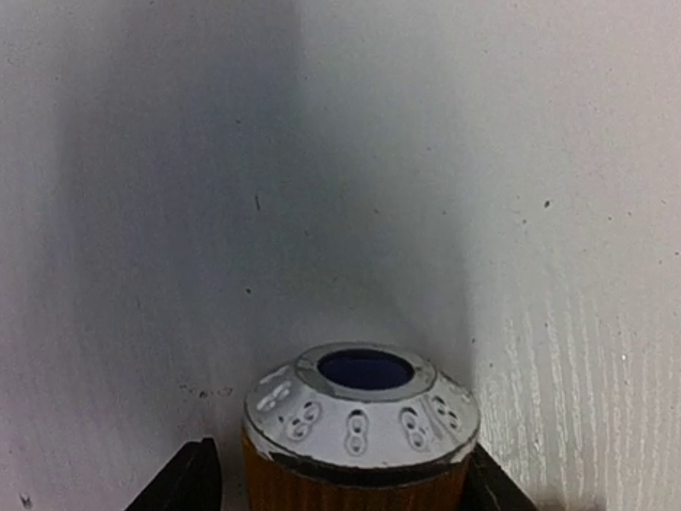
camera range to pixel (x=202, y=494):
91 mm
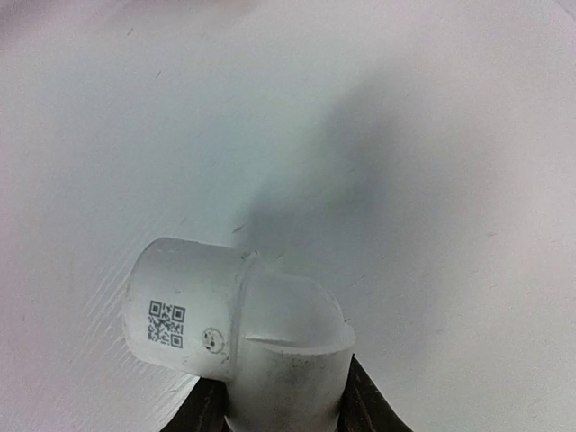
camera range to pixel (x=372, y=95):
165 mm
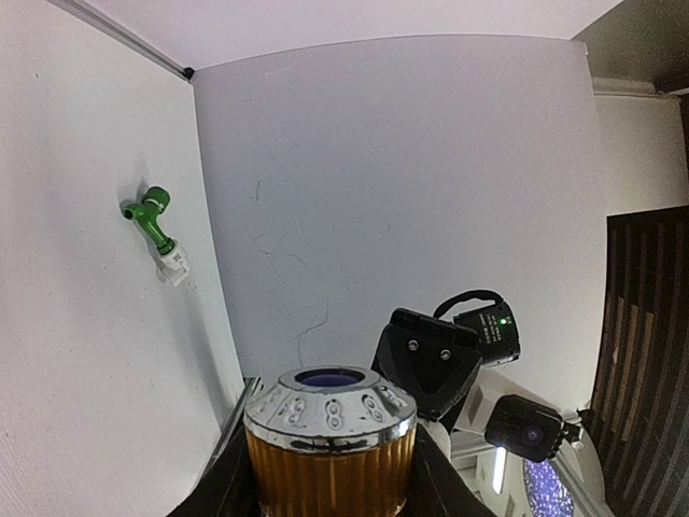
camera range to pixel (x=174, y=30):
523 mm
